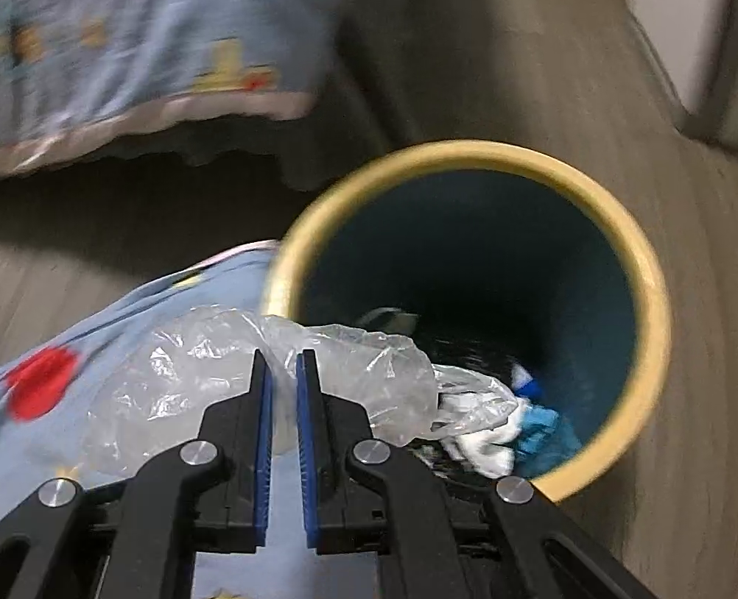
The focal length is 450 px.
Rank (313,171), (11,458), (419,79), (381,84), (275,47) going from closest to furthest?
(275,47)
(11,458)
(381,84)
(313,171)
(419,79)

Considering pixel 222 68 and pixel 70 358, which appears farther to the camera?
pixel 70 358

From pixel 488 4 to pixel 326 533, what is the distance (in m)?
1.132

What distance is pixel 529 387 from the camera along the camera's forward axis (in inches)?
17.72

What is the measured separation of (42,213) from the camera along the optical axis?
785mm

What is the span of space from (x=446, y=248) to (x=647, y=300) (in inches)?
7.47

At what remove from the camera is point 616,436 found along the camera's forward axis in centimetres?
21.9

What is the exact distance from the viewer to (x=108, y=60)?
0.364 metres

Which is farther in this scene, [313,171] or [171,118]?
[313,171]

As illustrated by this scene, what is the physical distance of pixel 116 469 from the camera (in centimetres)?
12.1

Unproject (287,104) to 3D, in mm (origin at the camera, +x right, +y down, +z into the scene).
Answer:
(-52, -133, 285)

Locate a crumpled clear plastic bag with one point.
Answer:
(188, 387)

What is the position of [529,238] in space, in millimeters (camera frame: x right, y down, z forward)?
(137, -49, 366)

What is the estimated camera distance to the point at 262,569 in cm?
23.8

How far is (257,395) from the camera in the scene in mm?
98

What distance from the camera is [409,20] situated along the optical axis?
887 mm

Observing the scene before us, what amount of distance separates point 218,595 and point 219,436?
227mm

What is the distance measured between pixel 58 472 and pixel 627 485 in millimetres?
565
